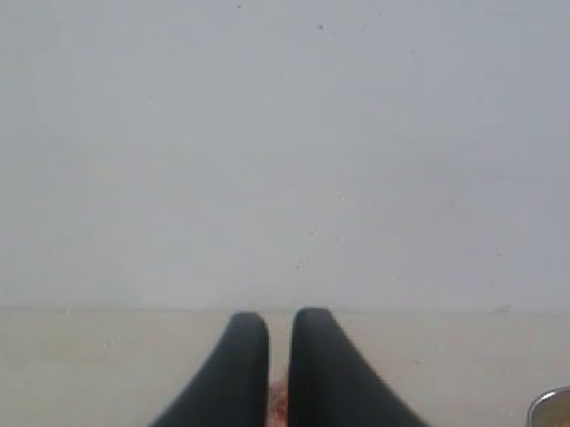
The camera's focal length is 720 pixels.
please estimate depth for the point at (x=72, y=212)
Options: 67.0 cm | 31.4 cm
67.0 cm
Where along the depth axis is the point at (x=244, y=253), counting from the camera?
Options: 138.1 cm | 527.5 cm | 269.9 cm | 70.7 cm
70.7 cm
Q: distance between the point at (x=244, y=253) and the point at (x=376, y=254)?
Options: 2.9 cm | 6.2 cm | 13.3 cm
13.3 cm
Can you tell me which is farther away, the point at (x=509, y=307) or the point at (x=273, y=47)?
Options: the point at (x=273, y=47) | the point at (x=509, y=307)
the point at (x=509, y=307)
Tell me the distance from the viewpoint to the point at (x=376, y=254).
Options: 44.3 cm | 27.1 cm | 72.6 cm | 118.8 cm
72.6 cm
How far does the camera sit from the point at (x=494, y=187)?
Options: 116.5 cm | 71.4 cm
71.4 cm
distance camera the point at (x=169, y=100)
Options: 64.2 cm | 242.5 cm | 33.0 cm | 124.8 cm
64.2 cm
